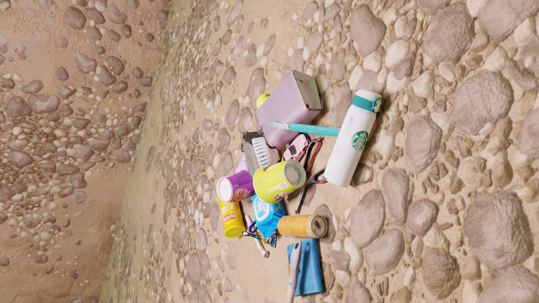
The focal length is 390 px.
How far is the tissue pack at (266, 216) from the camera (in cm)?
114.1
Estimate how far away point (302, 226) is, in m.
0.98
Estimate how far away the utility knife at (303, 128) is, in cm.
101.8
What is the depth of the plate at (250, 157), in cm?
123.0
